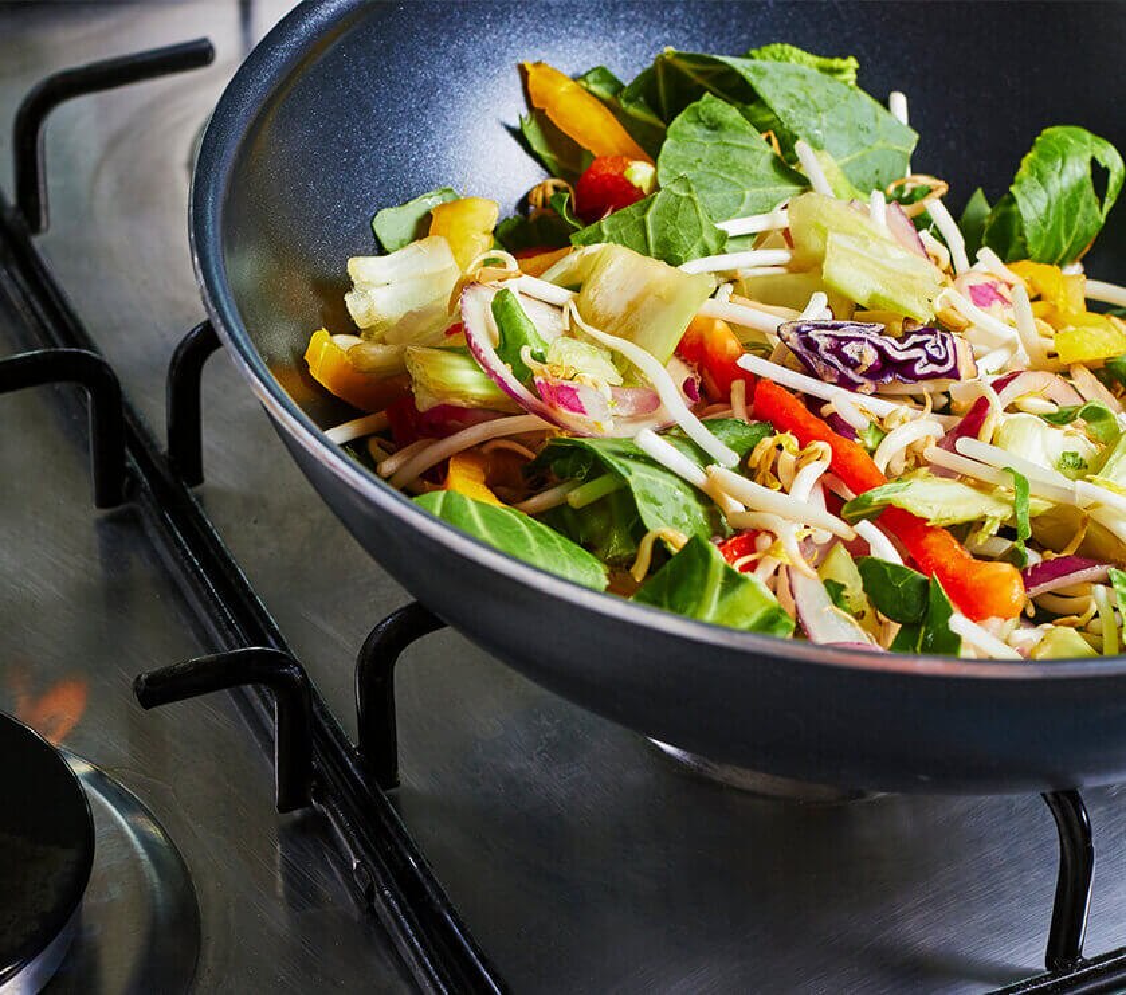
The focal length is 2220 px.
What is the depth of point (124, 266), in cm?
65.2
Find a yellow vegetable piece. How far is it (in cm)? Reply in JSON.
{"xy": [579, 113], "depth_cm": 57.7}
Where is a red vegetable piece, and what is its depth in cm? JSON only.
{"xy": [604, 188], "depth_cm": 56.9}
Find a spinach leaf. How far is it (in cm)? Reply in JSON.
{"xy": [788, 110], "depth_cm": 57.9}
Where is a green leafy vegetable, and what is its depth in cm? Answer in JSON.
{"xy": [651, 476], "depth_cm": 48.8}
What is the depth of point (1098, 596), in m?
0.490
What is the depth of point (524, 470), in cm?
51.4
